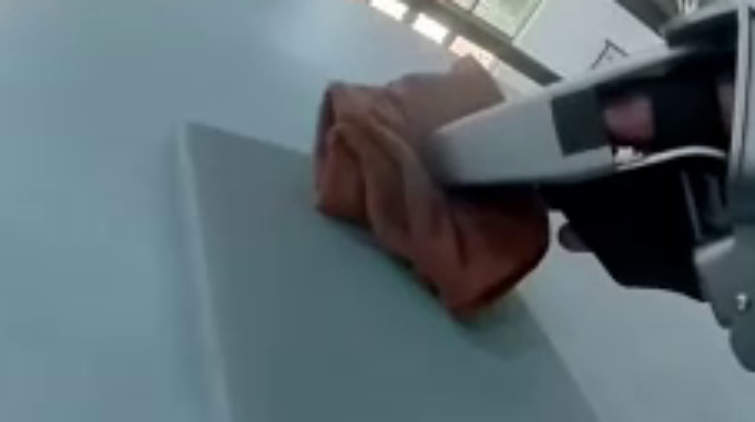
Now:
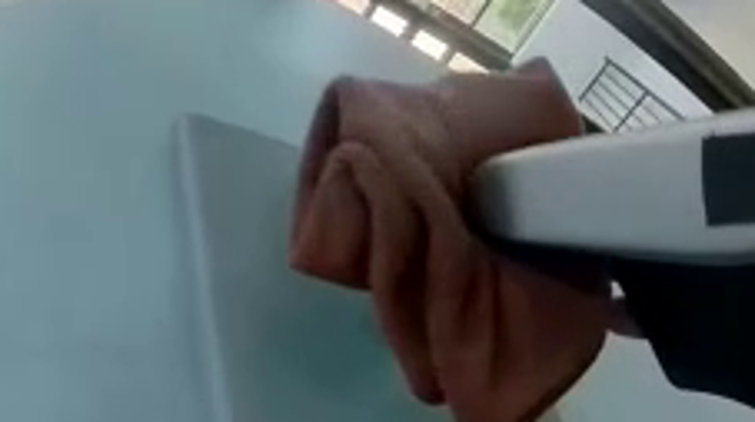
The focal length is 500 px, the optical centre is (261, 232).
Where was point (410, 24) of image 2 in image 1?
[411, 9]
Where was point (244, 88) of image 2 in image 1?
[242, 80]
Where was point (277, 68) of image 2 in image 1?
[276, 57]
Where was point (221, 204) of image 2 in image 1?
[227, 222]
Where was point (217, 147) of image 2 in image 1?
[217, 156]
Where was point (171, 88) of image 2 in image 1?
[167, 87]
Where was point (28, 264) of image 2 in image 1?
[4, 307]
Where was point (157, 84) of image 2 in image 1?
[152, 84]
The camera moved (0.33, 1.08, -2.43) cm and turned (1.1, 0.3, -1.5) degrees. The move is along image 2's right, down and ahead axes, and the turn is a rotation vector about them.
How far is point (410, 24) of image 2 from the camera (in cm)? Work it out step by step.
In image 1: (411, 9)
Lens distortion: too large to triangulate
Estimated depth ≈ 76.9 cm
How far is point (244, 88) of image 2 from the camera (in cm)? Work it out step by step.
In image 1: (242, 80)
Lens distortion: small
With the camera's turn undone = (242, 80) rotated by (-1.1, -0.3, 1.5) degrees = (243, 90)
Parallax in y = 90 - 88 = 2 px, too small to triangulate
Estimated depth ≈ 30.5 cm
